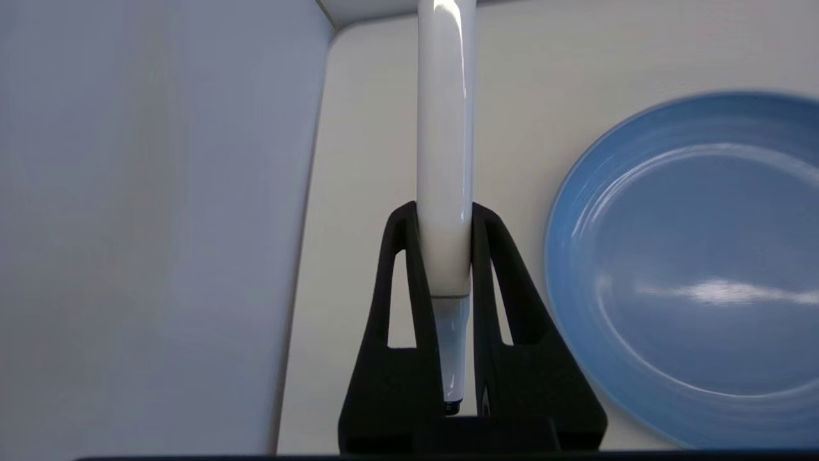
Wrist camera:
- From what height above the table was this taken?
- 291 mm
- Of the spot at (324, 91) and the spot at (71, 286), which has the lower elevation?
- The spot at (324, 91)
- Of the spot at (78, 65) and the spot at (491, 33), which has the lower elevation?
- The spot at (491, 33)
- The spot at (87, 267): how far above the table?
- 154 mm
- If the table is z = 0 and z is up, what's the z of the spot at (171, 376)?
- 97 mm
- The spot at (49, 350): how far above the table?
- 159 mm
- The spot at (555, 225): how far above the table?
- 30 mm
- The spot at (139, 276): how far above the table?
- 129 mm
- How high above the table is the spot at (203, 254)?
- 92 mm
